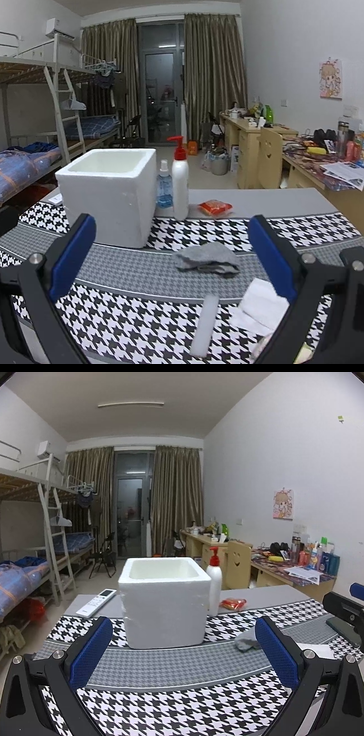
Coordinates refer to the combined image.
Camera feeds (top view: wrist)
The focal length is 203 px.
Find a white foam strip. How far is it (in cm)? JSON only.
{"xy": [205, 326], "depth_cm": 20.3}
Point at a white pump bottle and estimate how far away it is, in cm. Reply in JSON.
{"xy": [180, 179], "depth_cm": 44.6}
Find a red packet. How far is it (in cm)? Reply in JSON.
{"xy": [215, 207], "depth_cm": 48.4}
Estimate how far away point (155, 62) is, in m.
3.815
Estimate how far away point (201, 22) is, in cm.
327.8
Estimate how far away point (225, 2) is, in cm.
311.2
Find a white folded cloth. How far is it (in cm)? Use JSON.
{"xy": [260, 304], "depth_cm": 21.6}
